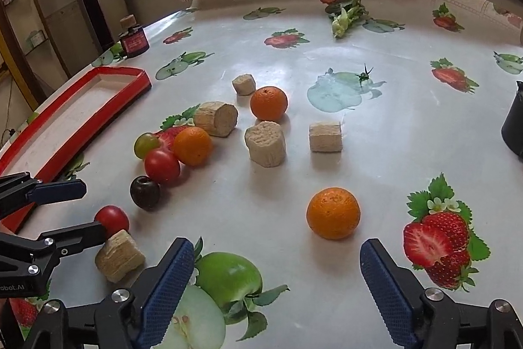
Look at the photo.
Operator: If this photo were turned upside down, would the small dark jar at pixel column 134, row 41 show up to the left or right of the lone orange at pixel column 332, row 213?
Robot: Right
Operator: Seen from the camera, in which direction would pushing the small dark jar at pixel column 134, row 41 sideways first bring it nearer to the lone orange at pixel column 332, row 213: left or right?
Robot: Right
